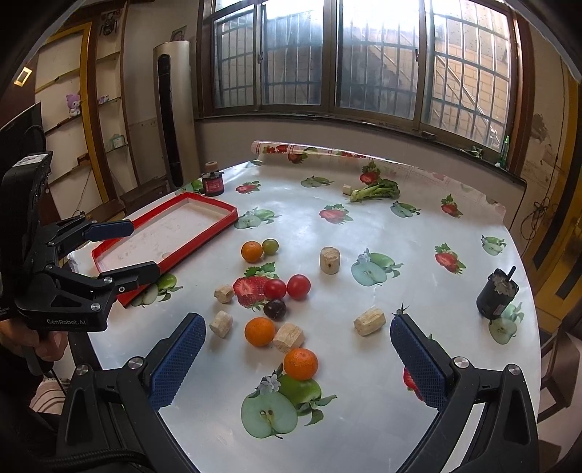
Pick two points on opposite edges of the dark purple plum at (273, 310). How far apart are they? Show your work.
Physical size ≈ 3.0 cm
Opposite edges: (263, 310), (287, 310)
Size in pixels = 287 − 263 = 24 px
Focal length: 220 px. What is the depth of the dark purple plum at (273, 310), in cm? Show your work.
Depth = focal length × physical size / size in pixels = 220 × 3.0 / 24 = 27.5 cm
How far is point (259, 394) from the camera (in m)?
0.203
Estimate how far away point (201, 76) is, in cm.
153.9
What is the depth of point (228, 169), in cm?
68.9
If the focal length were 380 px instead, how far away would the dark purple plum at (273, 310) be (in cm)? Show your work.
Depth = focal length × physical size / size in pixels = 380 × 3.0 / 24 = 47.5 cm
